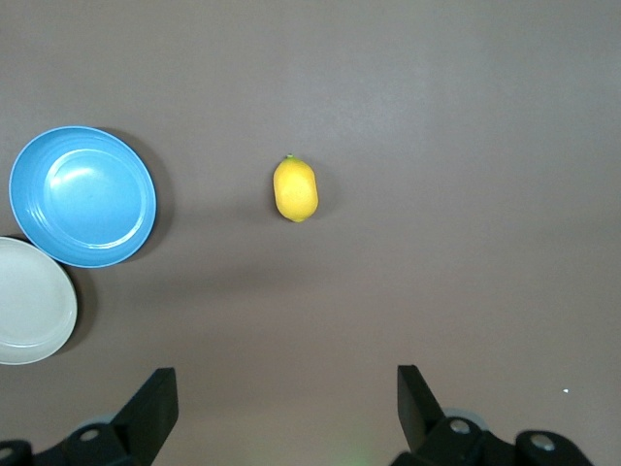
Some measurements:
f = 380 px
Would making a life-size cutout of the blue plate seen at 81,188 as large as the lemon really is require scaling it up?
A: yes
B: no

B

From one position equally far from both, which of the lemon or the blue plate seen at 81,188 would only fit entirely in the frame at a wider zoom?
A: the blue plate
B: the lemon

A

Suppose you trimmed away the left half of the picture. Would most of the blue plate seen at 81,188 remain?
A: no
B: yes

A

